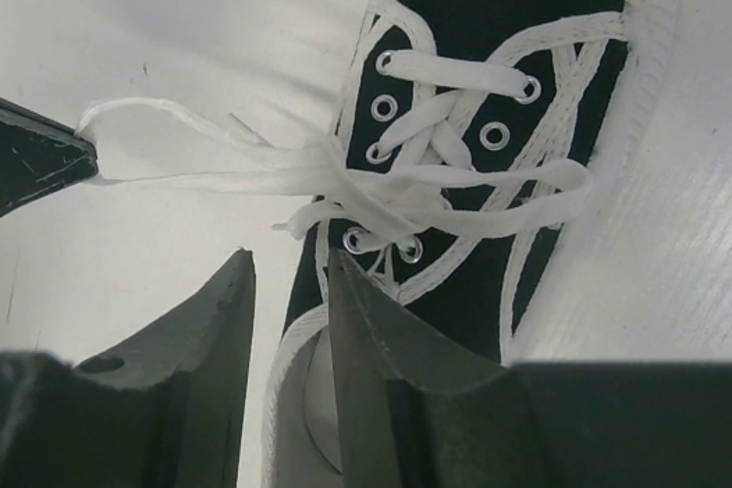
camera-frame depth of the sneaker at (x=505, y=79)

Roughly 15.6 centimeters

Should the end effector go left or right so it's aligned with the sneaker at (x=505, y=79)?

Right

